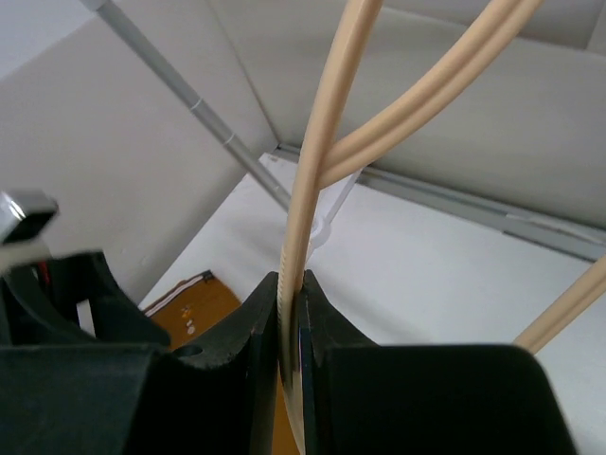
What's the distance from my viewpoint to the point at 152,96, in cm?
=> About 72.8 cm.
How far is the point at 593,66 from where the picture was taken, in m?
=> About 0.310 m.
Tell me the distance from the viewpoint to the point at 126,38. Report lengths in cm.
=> About 38.3 cm.
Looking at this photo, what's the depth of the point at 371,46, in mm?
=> About 470 mm.
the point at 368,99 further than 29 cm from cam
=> Yes.
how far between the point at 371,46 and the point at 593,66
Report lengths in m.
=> About 0.243 m.
